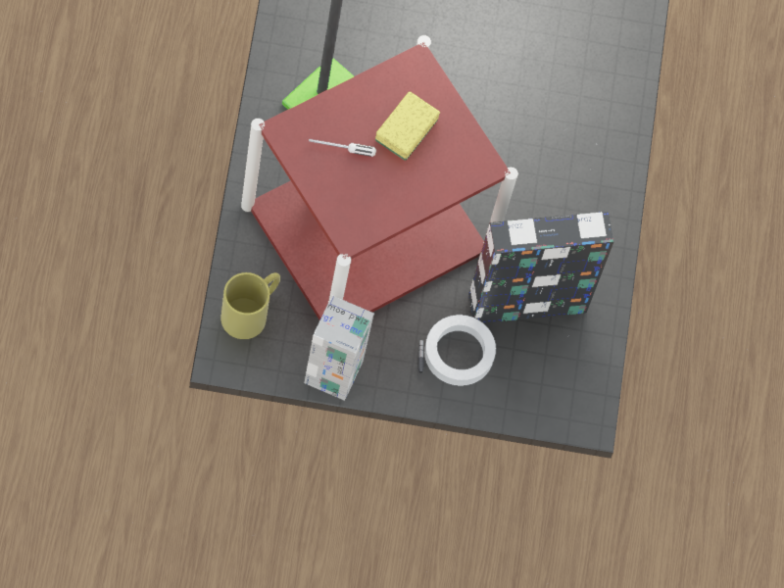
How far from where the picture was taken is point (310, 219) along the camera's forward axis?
521.1cm

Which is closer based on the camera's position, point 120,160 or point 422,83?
point 422,83

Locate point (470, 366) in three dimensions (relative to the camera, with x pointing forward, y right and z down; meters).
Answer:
(5.154, 0.124, 0.113)

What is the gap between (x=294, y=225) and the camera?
17.073ft

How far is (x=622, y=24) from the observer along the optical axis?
5415 millimetres

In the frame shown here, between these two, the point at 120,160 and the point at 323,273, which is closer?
the point at 323,273

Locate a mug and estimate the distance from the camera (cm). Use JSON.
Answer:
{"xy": [247, 304], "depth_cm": 515.5}

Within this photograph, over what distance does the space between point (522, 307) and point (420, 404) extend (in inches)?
8.70

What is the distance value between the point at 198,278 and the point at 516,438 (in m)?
1.173

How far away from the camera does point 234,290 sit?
5.118m

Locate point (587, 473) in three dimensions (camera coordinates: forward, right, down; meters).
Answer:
(6.049, 0.360, 0.331)

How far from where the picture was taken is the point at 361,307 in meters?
5.161

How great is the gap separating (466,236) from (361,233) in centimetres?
36.6

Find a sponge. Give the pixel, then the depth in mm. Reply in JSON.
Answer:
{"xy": [407, 125], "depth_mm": 4944}

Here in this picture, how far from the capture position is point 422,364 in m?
5.138

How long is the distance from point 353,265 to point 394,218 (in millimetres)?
289

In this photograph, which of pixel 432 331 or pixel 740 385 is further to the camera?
pixel 740 385

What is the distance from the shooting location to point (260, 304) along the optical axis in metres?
5.149

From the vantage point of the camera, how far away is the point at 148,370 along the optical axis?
604.7 cm
